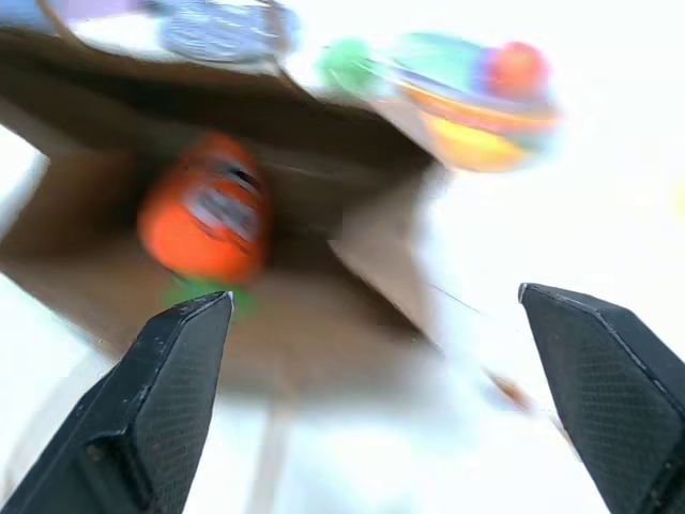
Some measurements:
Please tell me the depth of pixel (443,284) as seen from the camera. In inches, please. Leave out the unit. 10.5
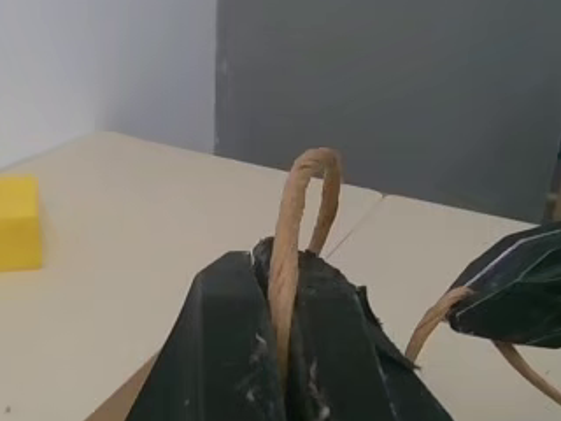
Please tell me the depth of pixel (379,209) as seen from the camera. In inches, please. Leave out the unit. 29.0
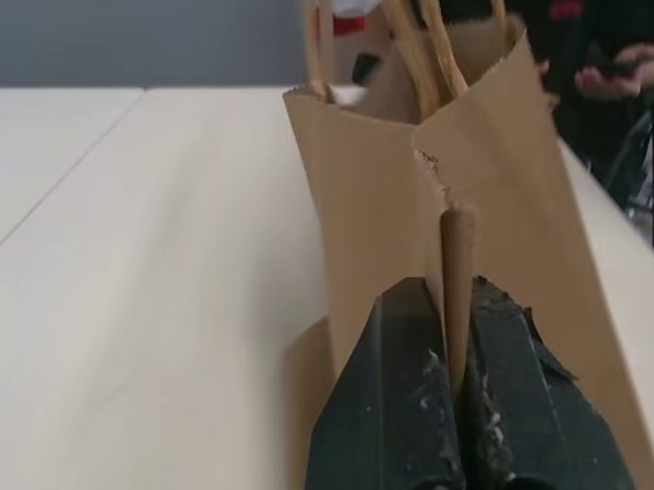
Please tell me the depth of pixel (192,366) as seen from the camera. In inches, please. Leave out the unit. 11.8
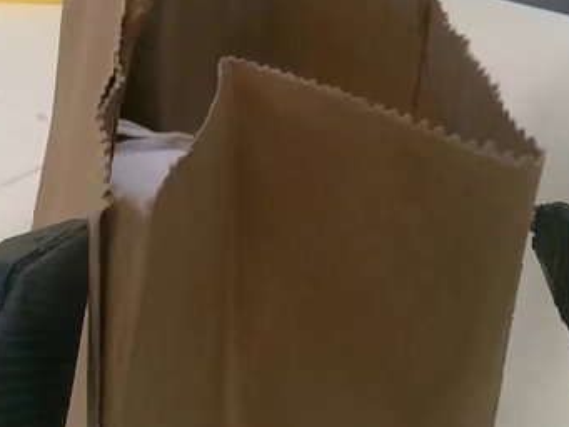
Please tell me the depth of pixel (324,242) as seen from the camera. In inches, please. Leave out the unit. 4.7
